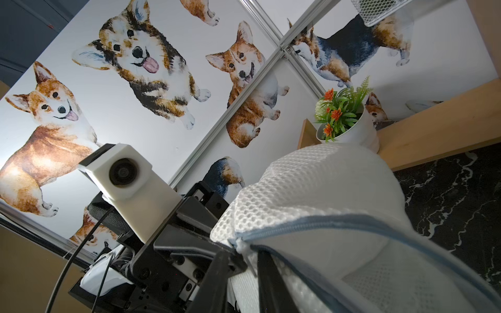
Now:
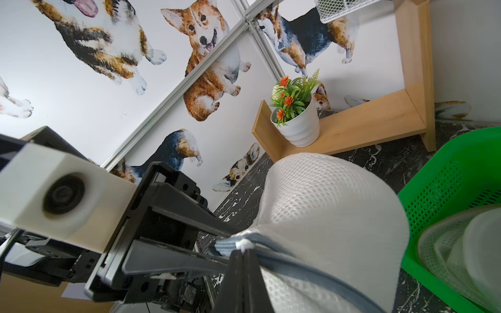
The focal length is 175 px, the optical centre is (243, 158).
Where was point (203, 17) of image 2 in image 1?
[241, 54]
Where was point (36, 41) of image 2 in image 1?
[116, 98]
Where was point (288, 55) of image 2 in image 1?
[329, 71]
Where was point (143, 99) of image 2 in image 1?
[192, 133]
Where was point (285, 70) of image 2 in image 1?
[326, 87]
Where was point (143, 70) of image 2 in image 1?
[192, 108]
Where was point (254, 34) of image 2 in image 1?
[290, 60]
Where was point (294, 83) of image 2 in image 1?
[341, 95]
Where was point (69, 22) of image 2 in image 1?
[138, 79]
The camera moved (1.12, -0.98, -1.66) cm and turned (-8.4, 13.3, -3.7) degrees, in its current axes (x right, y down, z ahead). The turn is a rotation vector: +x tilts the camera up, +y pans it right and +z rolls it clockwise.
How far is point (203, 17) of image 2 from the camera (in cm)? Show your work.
In image 1: (241, 54)
Lens distortion: small, but non-square pixels can throw off triangulation
Estimated depth ~ 61.2 cm
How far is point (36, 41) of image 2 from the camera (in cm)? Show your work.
In image 1: (116, 98)
Lens distortion: small, but non-square pixels can throw off triangulation
Estimated depth ~ 45.9 cm
